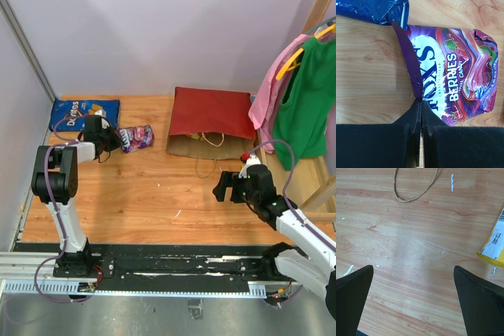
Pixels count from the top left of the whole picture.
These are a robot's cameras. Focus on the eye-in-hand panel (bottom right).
Is the gripper going to be short of the loop handle near column 416, row 189 even after moving 60 millimeters in the direction it points? (yes/no) -> Yes
